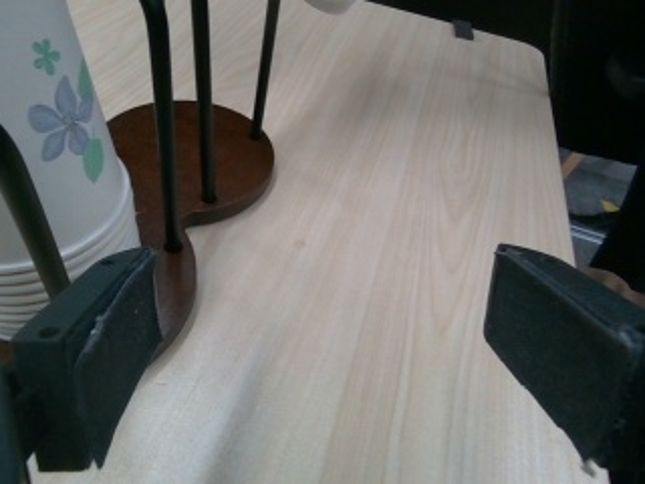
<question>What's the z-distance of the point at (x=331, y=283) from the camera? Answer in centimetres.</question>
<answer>22.0 cm.</answer>
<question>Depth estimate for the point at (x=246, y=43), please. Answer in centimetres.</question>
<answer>38.4 cm.</answer>
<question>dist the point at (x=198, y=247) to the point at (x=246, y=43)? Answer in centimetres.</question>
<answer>24.4 cm.</answer>
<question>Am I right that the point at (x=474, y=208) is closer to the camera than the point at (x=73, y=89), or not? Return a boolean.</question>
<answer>False</answer>
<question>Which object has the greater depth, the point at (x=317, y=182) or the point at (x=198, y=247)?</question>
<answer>The point at (x=317, y=182).</answer>
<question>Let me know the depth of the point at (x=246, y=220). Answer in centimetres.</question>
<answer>23.7 cm.</answer>
